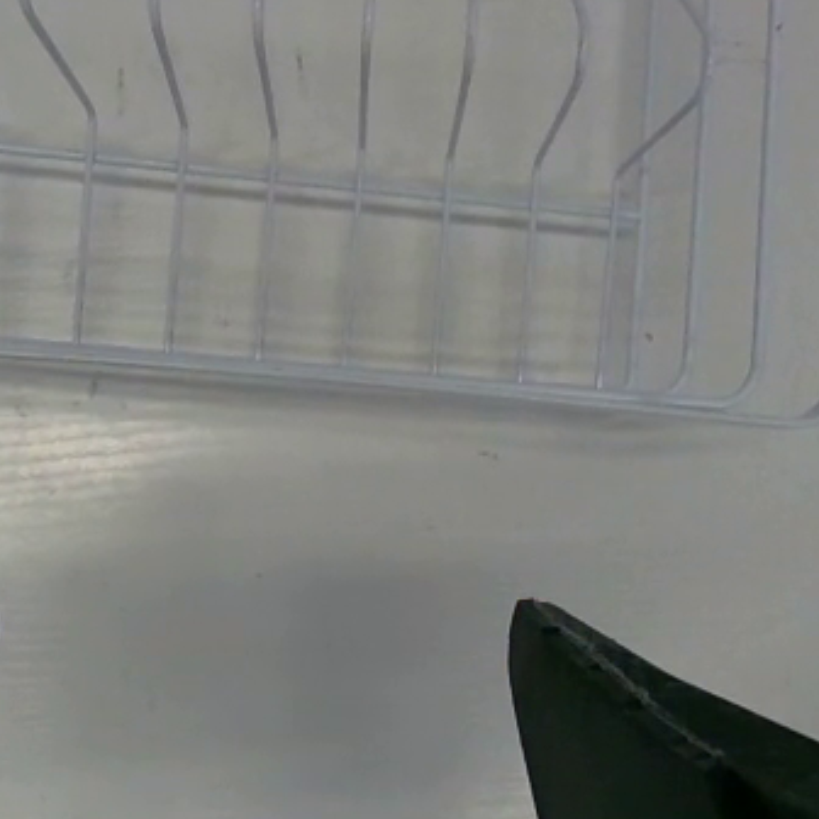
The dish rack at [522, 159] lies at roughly 34.4 cm from the camera.
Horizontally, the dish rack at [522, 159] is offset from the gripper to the right.
